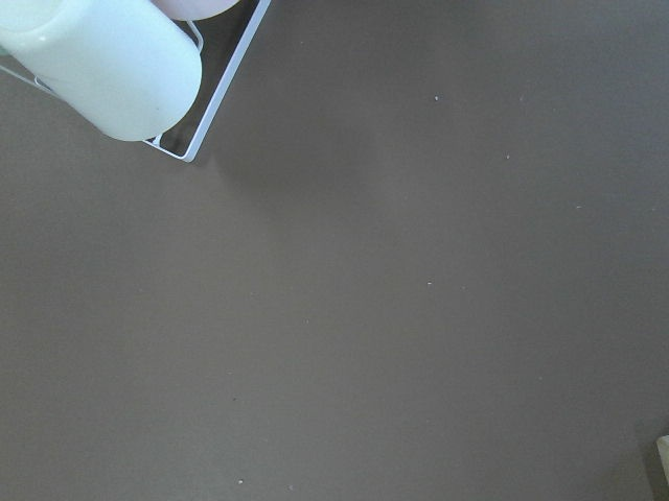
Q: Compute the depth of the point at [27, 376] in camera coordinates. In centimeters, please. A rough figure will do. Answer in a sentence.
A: Relative to the camera, the point at [27, 376] sits at a depth of 38 cm.
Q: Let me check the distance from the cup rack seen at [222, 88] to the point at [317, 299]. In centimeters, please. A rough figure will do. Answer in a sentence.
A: Measured in 3D, the distance from the cup rack seen at [222, 88] to the point at [317, 299] is 17 cm.
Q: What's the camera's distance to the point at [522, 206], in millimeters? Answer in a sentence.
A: The estimated depth of the point at [522, 206] from the camera is 347 mm.
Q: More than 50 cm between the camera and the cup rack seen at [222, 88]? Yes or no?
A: no
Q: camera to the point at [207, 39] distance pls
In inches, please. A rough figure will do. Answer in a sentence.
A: The point at [207, 39] is at a depth of 14 in.
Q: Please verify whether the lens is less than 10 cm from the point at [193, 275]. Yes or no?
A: no
